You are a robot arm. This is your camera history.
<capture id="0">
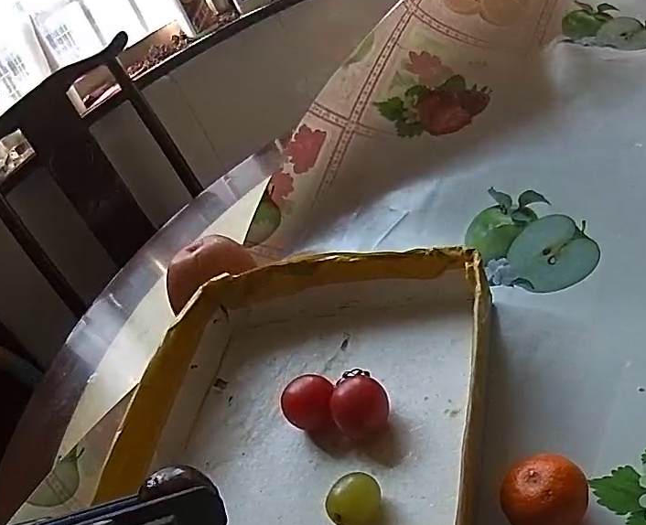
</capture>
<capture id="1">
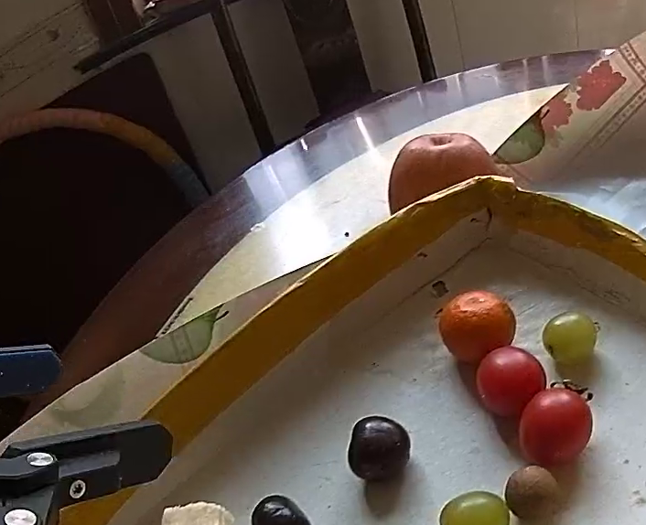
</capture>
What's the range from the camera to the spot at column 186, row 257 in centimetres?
About 50.9 cm
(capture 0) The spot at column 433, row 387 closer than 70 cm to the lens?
Yes
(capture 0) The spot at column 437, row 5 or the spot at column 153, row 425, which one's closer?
The spot at column 153, row 425
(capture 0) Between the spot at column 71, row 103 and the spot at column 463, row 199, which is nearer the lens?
The spot at column 463, row 199
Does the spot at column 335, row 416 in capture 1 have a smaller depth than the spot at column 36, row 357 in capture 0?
Yes
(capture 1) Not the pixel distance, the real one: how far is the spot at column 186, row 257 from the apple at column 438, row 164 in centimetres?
About 27.3 cm
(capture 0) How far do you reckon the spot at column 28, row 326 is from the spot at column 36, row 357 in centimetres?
About 8.1 cm
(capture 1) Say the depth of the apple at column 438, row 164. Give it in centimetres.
About 31.6 cm
